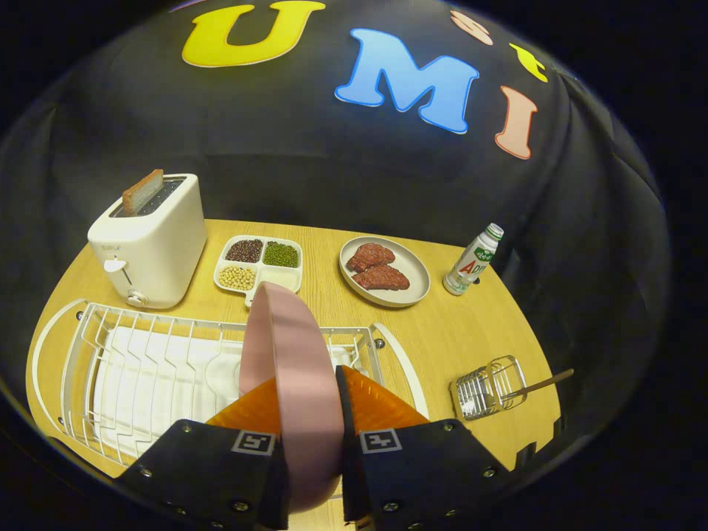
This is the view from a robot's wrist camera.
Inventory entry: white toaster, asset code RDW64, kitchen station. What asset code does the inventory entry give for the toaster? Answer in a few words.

RDW64

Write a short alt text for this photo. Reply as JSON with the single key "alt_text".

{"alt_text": "A gripper holding a pink dish over a white dish rack on a wooden table set with kitchen items and food"}

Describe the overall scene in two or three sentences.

A gripper holds a pink dish above a white wire dish rack on a wooden table. Around it are a toaster with bread in it, a divided dish of beans, a plate of meat, a bottle and a small wire basket with a handle. Behind the table is a dark cloth backdrop with colourful letters on it.

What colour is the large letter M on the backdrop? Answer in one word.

Blue

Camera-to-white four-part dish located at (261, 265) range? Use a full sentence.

Judging by eye, the white four-part dish located at (261, 265) is 41.1 centimetres from the camera.

